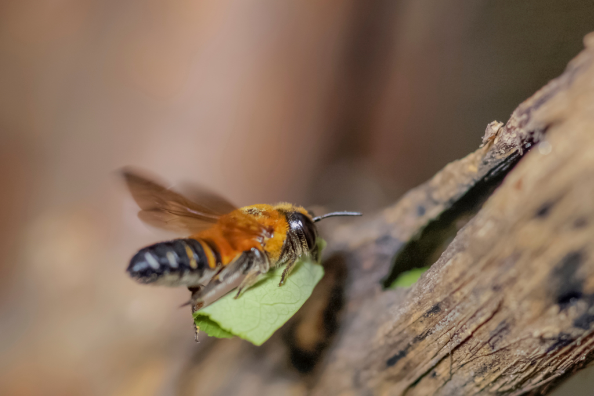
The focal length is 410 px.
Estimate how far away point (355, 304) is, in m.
0.04
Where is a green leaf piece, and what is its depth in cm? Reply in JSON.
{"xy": [261, 304], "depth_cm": 2.9}
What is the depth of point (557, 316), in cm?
2.2
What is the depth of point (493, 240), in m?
0.02
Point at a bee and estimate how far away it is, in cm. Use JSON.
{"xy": [218, 240], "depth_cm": 3.2}
